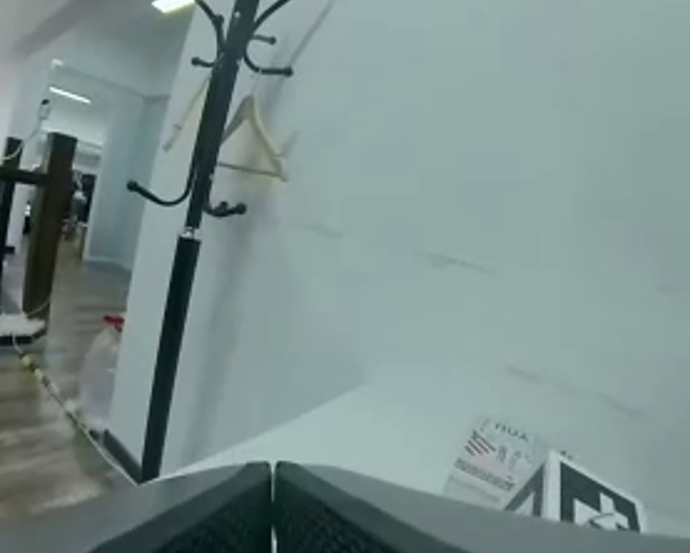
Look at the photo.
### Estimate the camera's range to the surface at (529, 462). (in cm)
Maybe 53.3 cm.

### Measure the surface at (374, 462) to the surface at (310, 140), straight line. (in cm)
69.6 cm or so.

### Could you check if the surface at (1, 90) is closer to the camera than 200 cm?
no

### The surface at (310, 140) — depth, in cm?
Maybe 86.3 cm.

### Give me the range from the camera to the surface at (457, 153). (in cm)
Its depth is about 71.6 cm.

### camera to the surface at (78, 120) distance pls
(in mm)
Around 3771 mm.

